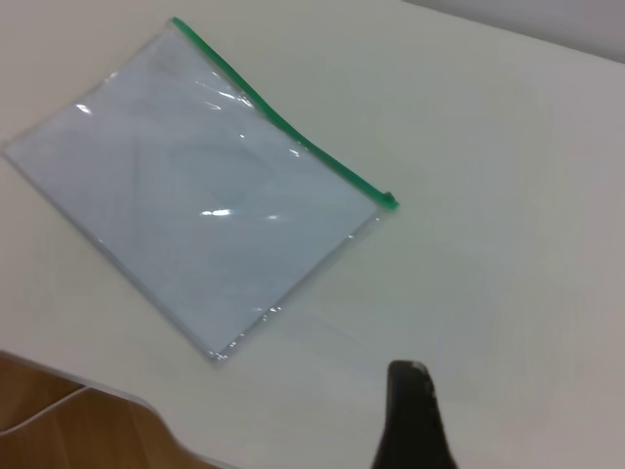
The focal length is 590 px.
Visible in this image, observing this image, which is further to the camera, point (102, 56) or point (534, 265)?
point (102, 56)

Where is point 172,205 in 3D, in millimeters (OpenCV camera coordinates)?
(-127, -32, 560)

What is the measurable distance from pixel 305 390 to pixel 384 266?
137 mm

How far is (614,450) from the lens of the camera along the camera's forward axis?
475mm

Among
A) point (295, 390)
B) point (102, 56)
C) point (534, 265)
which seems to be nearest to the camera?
point (295, 390)

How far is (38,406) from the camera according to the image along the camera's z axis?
120.2cm

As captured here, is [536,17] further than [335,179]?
Yes

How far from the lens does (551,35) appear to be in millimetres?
725

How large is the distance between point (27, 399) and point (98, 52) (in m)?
0.834

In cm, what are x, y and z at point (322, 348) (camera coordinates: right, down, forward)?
(1.3, 9.2, 49.9)

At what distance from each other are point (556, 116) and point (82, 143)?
498 millimetres

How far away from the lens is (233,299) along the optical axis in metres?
0.516

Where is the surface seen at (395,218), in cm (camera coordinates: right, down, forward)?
(8.4, -2.0, 57.1)

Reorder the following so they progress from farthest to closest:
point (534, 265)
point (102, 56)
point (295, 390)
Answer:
point (102, 56), point (534, 265), point (295, 390)

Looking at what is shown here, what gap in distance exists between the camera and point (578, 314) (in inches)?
21.03

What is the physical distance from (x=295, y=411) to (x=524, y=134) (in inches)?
15.12

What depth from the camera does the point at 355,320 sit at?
51.5 cm

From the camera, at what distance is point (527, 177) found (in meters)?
0.609

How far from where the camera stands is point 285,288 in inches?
20.65

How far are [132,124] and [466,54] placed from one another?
38.5 centimetres

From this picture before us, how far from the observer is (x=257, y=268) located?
0.533m

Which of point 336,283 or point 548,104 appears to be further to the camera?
point 548,104

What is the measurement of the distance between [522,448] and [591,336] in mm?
124
